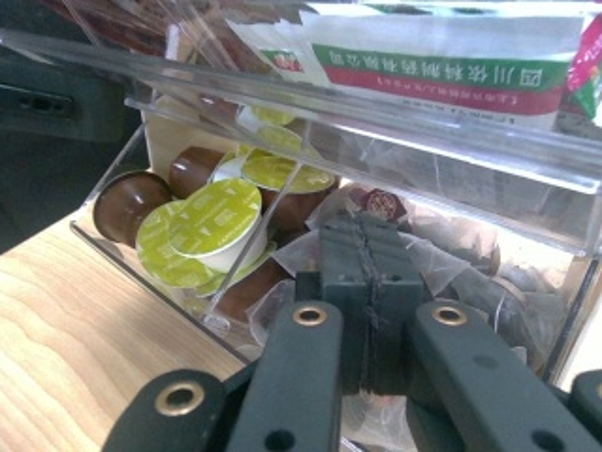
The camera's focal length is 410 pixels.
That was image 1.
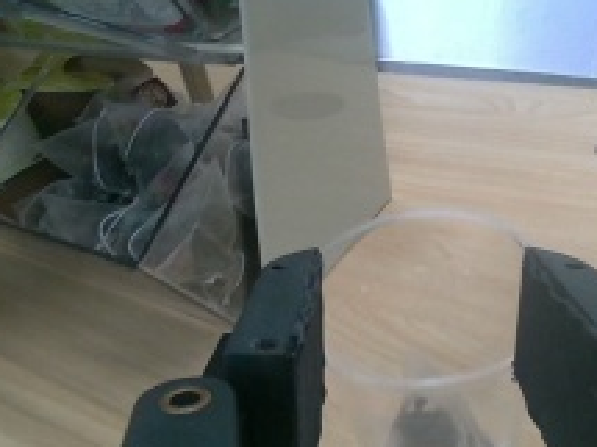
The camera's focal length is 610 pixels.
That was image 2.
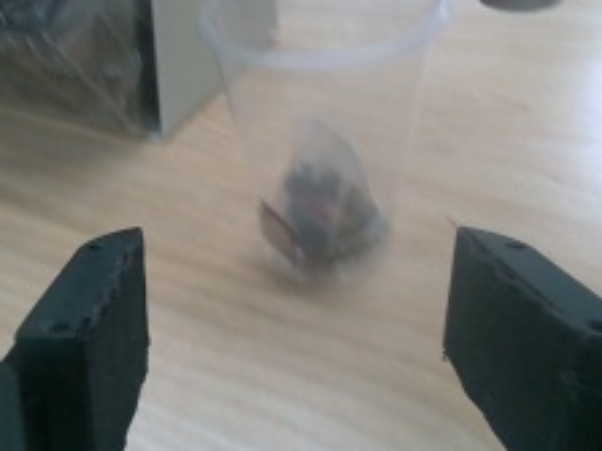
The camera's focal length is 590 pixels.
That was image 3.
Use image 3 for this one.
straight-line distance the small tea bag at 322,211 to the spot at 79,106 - 6.2 in
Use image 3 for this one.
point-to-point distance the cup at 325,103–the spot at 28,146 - 8.0 in
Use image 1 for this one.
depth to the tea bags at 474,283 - 6.7 in
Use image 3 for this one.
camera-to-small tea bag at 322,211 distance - 7.5 in
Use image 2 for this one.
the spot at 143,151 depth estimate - 12.2 in
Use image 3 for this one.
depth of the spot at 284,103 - 6.3 in
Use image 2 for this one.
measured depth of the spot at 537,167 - 14.2 in
